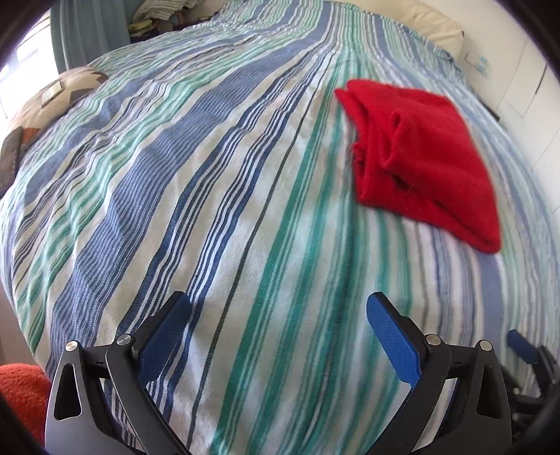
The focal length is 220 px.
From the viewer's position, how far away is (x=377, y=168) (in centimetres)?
15.8

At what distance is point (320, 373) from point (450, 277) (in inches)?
4.96

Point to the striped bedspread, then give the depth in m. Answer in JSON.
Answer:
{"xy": [209, 174], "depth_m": 0.155}

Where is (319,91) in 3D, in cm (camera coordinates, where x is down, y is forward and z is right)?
(-19.0, 24.5, 5.6)

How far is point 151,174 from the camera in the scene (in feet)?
0.498

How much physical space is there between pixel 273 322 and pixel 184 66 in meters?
0.426

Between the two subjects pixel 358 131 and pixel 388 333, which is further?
pixel 358 131

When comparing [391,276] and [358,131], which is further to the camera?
[358,131]

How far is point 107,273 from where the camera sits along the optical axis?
0.111 m

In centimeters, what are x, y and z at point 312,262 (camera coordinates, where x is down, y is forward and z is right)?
(1.9, 13.0, 2.1)

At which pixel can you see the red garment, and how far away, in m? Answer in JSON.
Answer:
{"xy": [420, 154], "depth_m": 0.142}

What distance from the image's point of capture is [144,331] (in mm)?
68

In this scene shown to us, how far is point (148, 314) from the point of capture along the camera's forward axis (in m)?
0.105

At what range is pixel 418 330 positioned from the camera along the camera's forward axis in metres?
0.067

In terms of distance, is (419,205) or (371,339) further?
(419,205)

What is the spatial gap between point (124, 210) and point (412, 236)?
0.224m

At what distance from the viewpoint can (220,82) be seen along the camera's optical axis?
9.43 inches

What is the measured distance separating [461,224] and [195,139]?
25.5 cm

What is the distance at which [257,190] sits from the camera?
152mm

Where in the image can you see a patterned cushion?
[52, 94]
